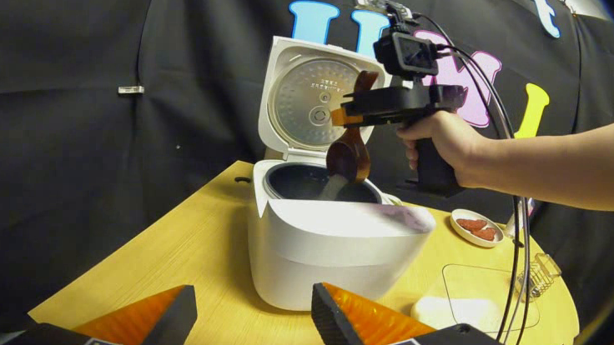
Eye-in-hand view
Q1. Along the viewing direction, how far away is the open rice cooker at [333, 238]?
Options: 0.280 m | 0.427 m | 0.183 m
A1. 0.280 m

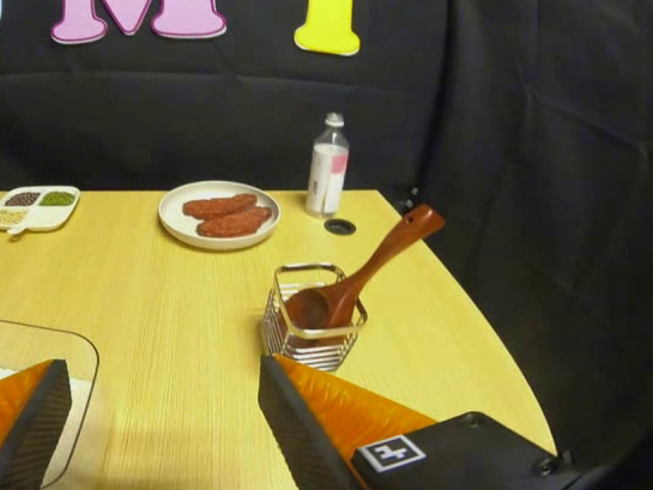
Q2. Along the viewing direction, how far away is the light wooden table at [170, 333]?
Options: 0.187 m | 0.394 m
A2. 0.394 m

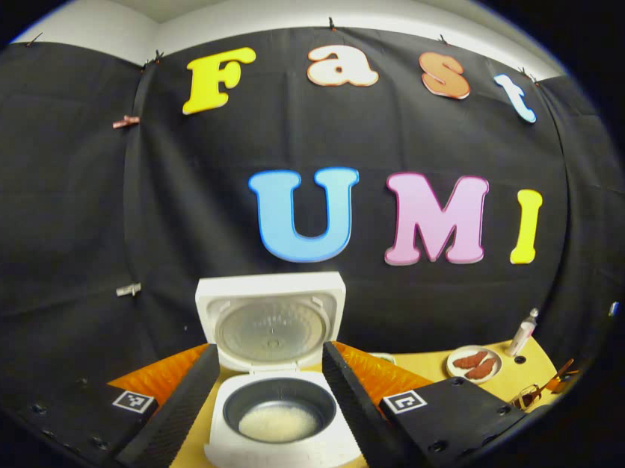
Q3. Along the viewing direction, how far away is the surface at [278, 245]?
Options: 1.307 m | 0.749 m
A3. 0.749 m

